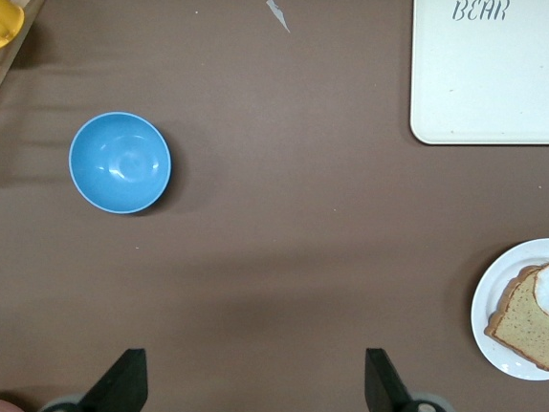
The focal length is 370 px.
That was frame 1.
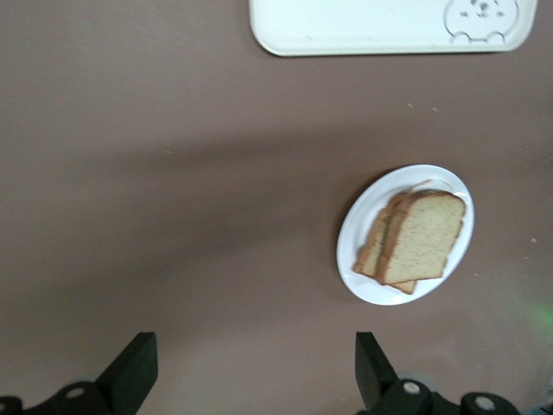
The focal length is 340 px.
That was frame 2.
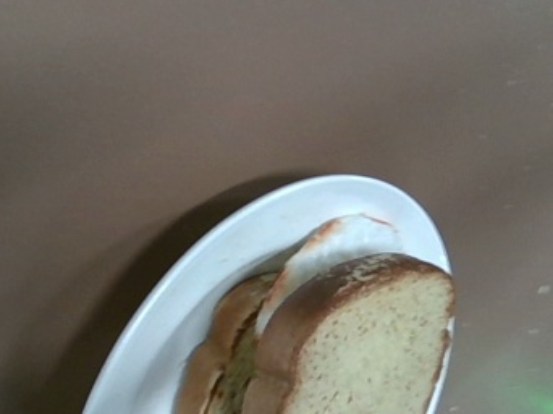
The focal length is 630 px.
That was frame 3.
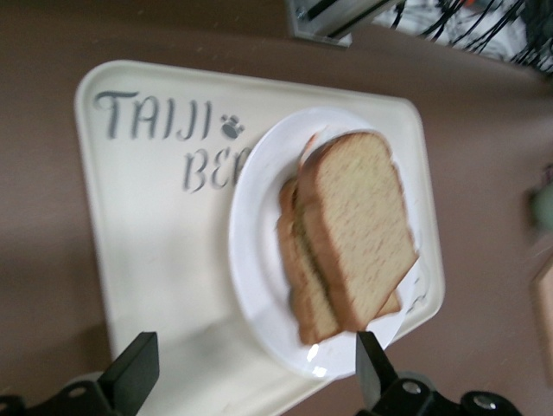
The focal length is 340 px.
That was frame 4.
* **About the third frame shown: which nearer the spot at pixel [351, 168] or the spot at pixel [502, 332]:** the spot at pixel [351, 168]
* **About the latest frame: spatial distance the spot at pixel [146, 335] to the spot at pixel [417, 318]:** 356 millimetres
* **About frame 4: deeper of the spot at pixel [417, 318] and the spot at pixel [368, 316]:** the spot at pixel [417, 318]
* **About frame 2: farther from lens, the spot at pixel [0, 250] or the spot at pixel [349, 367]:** the spot at pixel [349, 367]
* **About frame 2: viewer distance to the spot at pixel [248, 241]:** 450 millimetres
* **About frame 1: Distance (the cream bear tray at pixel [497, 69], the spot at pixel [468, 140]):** 113 millimetres
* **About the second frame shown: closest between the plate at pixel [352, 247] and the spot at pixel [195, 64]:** the spot at pixel [195, 64]
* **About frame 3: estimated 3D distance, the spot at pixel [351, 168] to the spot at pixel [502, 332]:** 230 millimetres
